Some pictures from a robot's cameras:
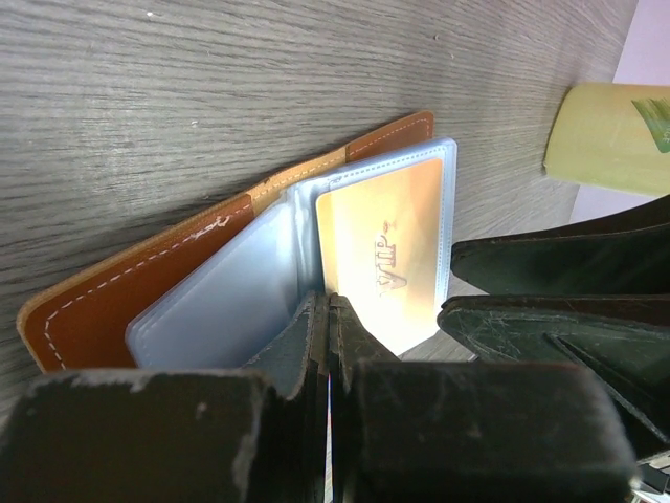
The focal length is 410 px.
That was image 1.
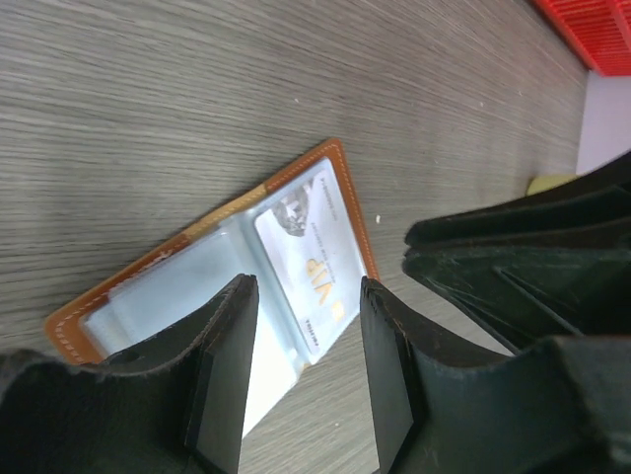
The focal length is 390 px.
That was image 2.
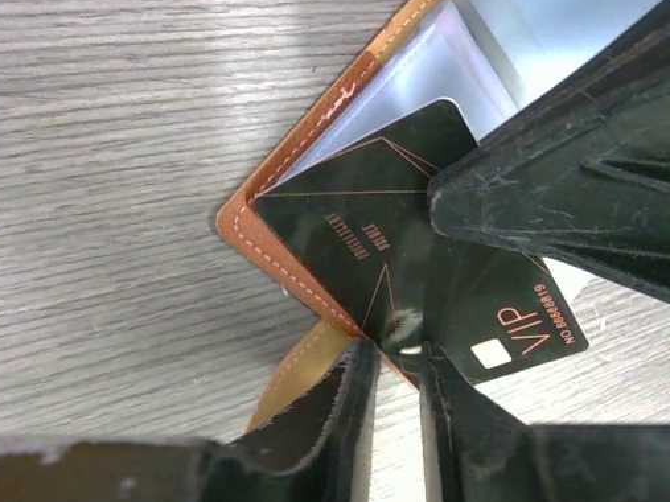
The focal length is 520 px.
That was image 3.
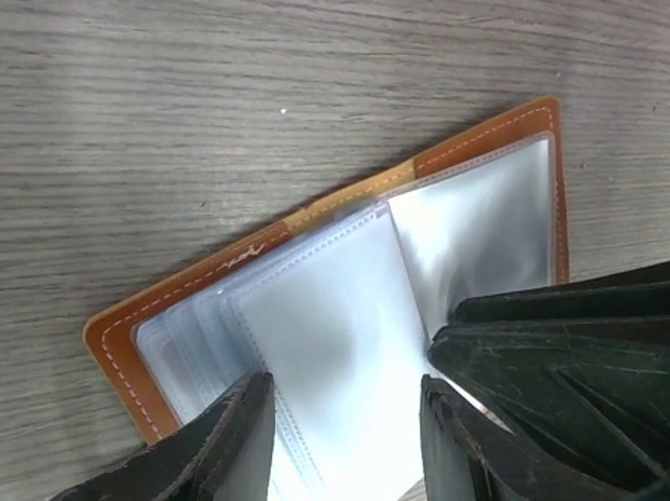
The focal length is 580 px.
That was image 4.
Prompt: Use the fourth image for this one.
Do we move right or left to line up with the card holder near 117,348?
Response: Left

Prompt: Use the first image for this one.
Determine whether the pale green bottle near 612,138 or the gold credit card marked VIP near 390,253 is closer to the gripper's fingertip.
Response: The gold credit card marked VIP

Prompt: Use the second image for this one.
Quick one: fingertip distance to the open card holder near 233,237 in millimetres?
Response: 41mm

